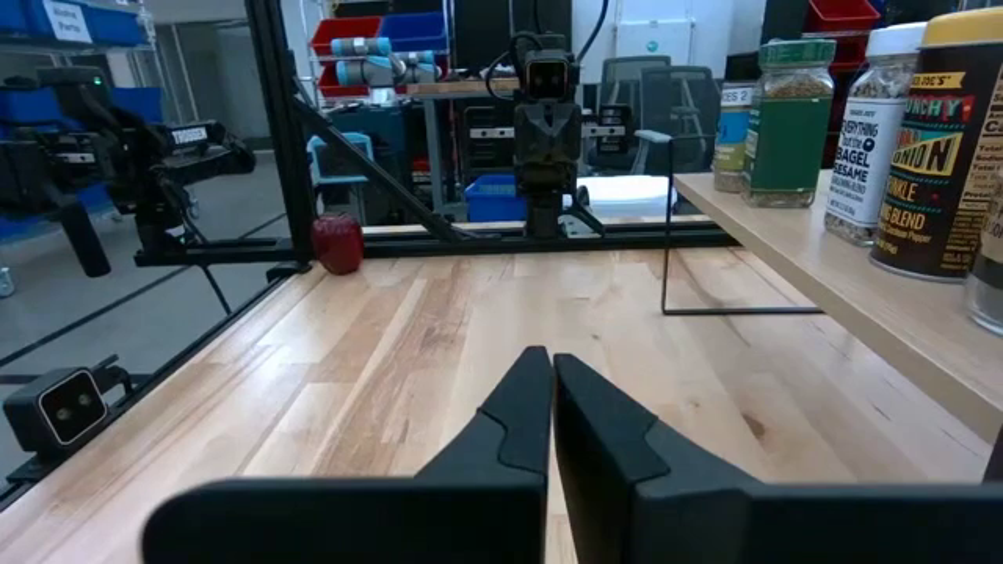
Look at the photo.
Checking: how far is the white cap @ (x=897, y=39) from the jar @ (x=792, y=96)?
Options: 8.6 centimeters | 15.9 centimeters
8.6 centimeters

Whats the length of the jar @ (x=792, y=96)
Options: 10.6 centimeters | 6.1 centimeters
10.6 centimeters

